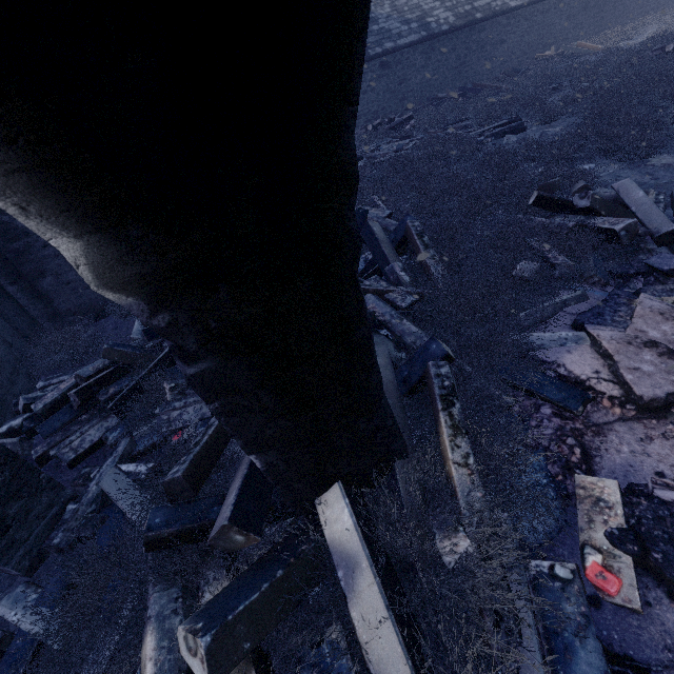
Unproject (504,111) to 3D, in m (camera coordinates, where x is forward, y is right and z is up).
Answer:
(10.59, 5.28, 7.10)

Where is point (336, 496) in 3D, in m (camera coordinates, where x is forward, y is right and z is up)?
(2.03, 0.00, -0.96)

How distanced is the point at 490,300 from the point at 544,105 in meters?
8.84

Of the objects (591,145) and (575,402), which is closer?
(575,402)

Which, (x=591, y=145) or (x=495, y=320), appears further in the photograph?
(x=591, y=145)

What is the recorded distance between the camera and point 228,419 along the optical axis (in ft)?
5.15

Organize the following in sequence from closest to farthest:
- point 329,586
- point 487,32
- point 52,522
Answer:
1. point 329,586
2. point 52,522
3. point 487,32

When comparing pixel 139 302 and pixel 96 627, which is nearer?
pixel 139 302

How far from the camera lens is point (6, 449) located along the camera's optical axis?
2619 mm

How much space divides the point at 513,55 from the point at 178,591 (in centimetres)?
2449

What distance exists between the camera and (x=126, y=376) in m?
4.21

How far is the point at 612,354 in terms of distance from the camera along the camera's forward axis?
8.45 ft

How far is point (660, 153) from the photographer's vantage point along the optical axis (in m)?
5.36

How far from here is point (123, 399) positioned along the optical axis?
3.81 metres

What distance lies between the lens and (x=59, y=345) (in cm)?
559

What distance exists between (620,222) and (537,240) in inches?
29.6

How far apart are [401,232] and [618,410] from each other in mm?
3343

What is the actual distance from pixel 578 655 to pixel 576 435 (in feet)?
4.13

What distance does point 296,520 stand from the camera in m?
2.36

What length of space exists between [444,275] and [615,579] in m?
2.73

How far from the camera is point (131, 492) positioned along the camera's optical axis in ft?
9.53

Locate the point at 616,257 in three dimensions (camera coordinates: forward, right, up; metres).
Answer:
(3.62, 3.00, 0.85)

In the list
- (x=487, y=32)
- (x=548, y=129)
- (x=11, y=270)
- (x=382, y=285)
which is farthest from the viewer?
(x=487, y=32)
